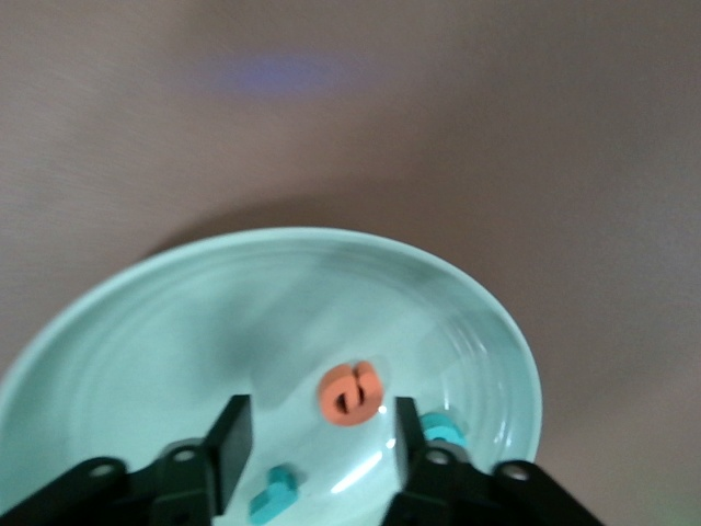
[request] Can you tell me which is farther away, the point at (296, 232) or the green plate @ (164, 329)? Tell me briefly.
[reply] I'd go with the green plate @ (164, 329).
[request] Give the 3D distance separating the green plate @ (164, 329) and the point at (18, 128). Answer in inches. Tell me briefly.
[reply] Just about 2.9 inches.
[request] What's the depth of the point at (284, 423) in this frame? Answer in inches. Tell me briefly.
[reply] 6.8 inches from the camera.
[request] I'm checking: the point at (249, 275) further than 10 inches from the camera? True or false?
[reply] false
[request] depth from camera for the point at (196, 236)
Answer in inches. Tell me briefly.
[reply] It's about 5.6 inches away.
[request] How distant is the point at (296, 232) from the point at (33, 235)? Answer in inches. Tell me briefly.
[reply] roughly 3.3 inches
[request] Is the point at (440, 481) nearer to the point the photo was taken from than the point at (33, 235)? True or false?
[reply] true
[request] How far back from the lens is the point at (18, 128)? Answer in inches. Tell me briefly.
[reply] Around 4.7 inches.
